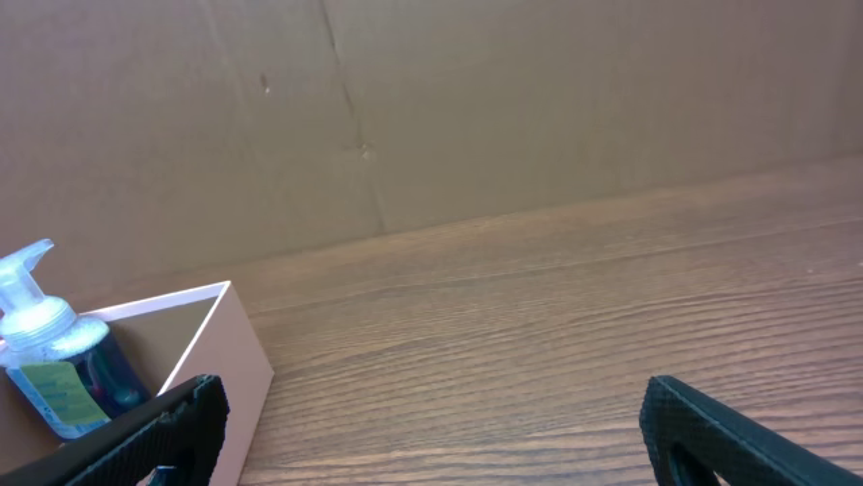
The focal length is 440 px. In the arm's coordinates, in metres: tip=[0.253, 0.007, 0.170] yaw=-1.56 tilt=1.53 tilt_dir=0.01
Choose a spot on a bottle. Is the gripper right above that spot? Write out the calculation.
Bottle: at (64, 362)
Where the gripper would land: below the image
Error right in the image ≈ -0.299 m
Error up in the image ≈ 0.180 m
Image right, in the arm's axes = (cos(yaw), sin(yaw)) = (cos(-1.56), sin(-1.56)) = (0.011, -1.000)
Image up, in the arm's axes = (-sin(yaw), cos(yaw)) = (1.000, 0.011)
Move = error right × image right + error up × image up = -0.299 × (0.011, -1.000) + 0.180 × (1.000, 0.011) = (0.177, 0.301) m
Goal = tip + move = (0.253, 0.007) + (0.177, 0.301) = (0.430, 0.308) m
Length of the move = √(0.177² + 0.301²) = 0.349 m
Lined up (within 0.02 m)? 0.349 ≥ 0.02, so no
